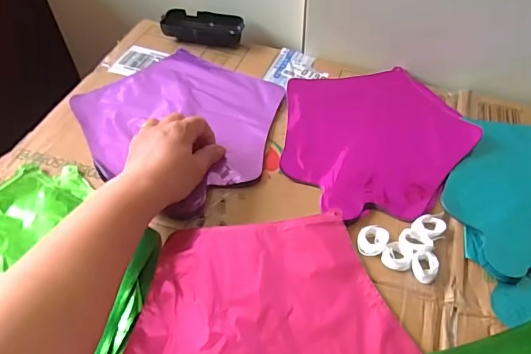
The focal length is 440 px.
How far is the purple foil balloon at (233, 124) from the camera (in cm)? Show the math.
Edge pixels: (98, 172), (284, 89)
Real span ≈ 24.1 cm
Span in pixels = sqrt((284 - 98)^2 + (172 - 89)^2) = 204 px
Distance from the camera = focal length * real span / span in pixels = 440 * 24.1 / 204 = 52.0 cm
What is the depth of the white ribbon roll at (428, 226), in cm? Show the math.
Edge pixels: (410, 226), (447, 226)
Real span ≈ 3.7 cm
Span in pixels = 447 - 410 = 37 px
Distance from the camera = focal length * real span / span in pixels = 440 * 3.7 / 37 = 44.0 cm
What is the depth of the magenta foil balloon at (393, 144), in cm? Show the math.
Edge pixels: (285, 133), (482, 133)
Real span ≈ 23.4 cm
Span in pixels = 482 - 285 = 197 px
Distance from the camera = focal length * real span / span in pixels = 440 * 23.4 / 197 = 52.3 cm
